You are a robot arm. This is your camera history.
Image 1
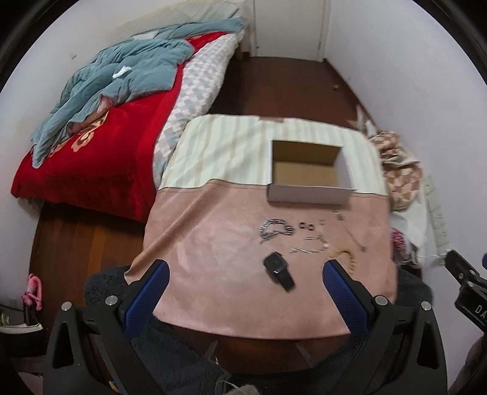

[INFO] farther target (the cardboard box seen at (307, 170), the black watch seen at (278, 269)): the cardboard box
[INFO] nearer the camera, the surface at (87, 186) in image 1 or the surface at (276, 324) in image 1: the surface at (276, 324) in image 1
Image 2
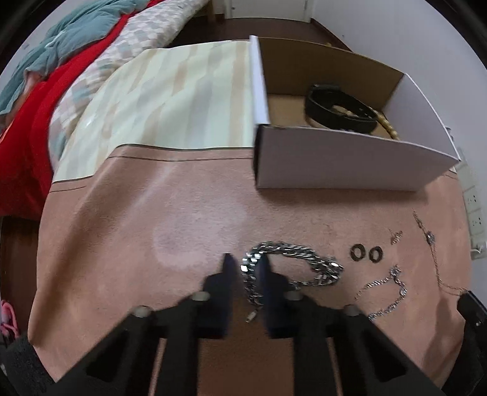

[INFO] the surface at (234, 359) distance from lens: 9.9 cm
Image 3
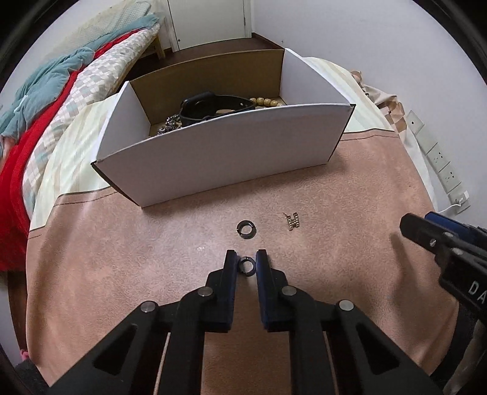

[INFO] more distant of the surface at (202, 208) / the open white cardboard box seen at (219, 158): the surface at (202, 208)
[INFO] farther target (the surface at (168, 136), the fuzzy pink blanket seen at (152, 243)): the fuzzy pink blanket seen at (152, 243)
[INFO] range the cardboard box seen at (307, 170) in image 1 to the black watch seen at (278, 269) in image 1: 25.5 cm
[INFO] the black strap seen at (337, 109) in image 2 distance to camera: 17.6 cm
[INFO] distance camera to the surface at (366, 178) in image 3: 15.5 cm
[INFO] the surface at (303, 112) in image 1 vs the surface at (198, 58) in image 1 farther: the surface at (303, 112) in image 1
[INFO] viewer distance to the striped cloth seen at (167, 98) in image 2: 18.1 cm
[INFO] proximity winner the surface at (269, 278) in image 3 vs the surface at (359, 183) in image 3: the surface at (269, 278) in image 3
